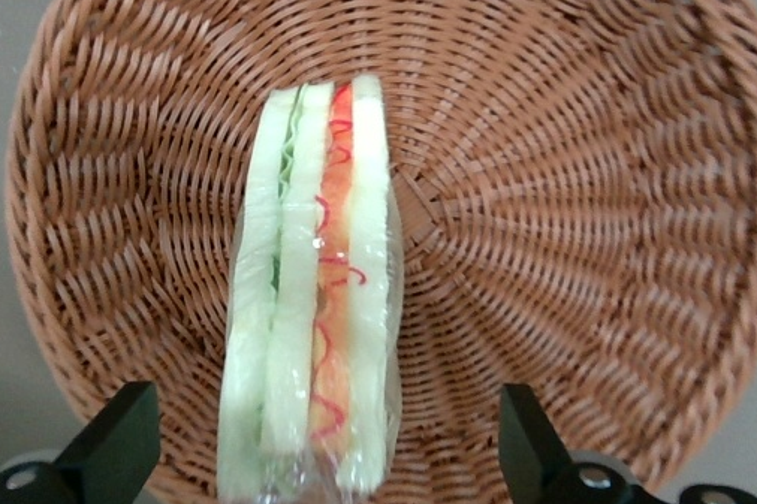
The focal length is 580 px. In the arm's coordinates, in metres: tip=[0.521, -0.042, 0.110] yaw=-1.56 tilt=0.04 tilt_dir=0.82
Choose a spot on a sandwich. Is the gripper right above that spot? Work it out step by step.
Sandwich: pixel (313, 317)
Spot straight below the gripper: (333, 392)
Offset right in the picture ≈ -0.007 m
Offset up in the picture ≈ 0.019 m
Picture right, in the arm's axes = (cos(yaw), sin(yaw)) = (cos(-1.56), sin(-1.56)) = (0.011, -1.000)
Picture up, in the arm's axes = (-sin(yaw), cos(yaw)) = (1.000, 0.011)
Move = offset right × picture right + offset up × picture up = -0.007 × (0.011, -1.000) + 0.019 × (1.000, 0.011) = (0.019, 0.007) m
Target = tip + move = (0.521, -0.042) + (0.019, 0.007) = (0.540, -0.035) m
Length of the move = √(0.019² + 0.007²) = 0.02025 m
Lined up (within 0.02 m)? 0.02025 ≥ 0.02, so no
